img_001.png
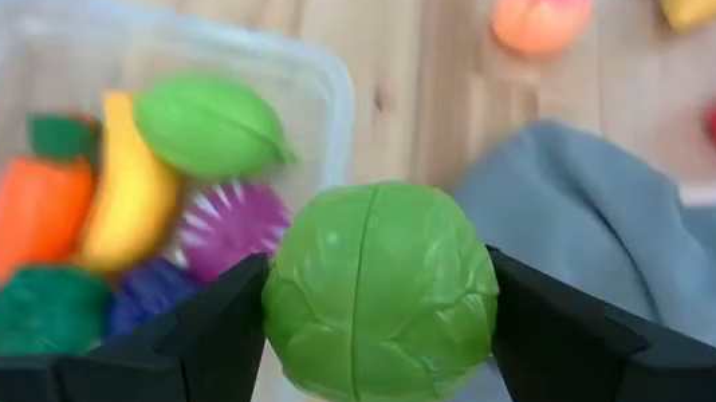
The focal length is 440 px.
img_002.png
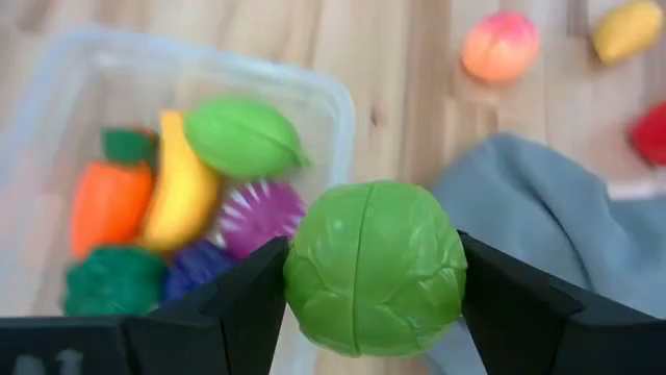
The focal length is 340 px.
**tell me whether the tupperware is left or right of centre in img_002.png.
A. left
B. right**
A. left

